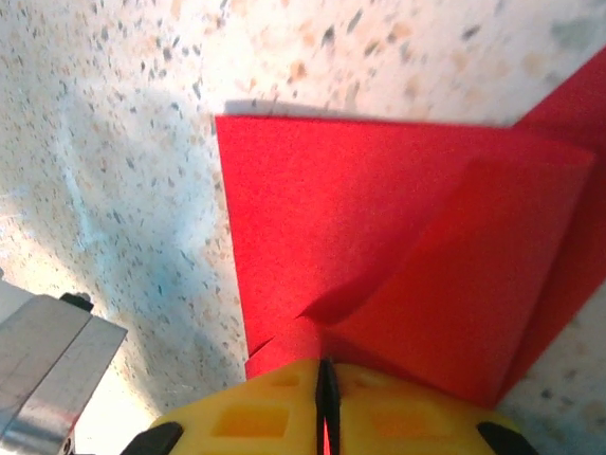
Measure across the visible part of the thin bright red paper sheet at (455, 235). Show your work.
Physical size: about 4.6 cm
Edges: (433, 123), (489, 405)
Size in pixels = sqrt((489 - 433)^2 + (405 - 123)^2) = 288 px
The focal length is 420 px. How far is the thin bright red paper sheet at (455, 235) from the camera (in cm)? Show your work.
Distance from the camera = focal length * physical size / size in pixels = 420 * 4.6 / 288 = 6.7 cm
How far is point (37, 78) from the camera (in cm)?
14.8
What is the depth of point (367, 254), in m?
0.07
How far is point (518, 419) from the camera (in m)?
0.07
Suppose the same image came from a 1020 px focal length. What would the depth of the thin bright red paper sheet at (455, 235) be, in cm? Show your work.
Distance from the camera = focal length * physical size / size in pixels = 1020 * 4.6 / 288 = 16.3 cm
